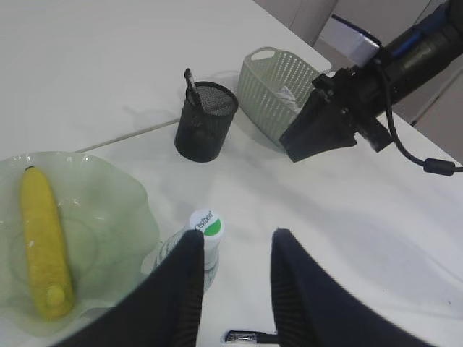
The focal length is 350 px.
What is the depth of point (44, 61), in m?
0.64
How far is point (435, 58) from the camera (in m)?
0.36
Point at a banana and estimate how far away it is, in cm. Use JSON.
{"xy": [51, 283], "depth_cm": 35.7}
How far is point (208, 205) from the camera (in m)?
0.53
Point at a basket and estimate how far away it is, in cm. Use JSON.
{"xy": [261, 103], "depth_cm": 65.5}
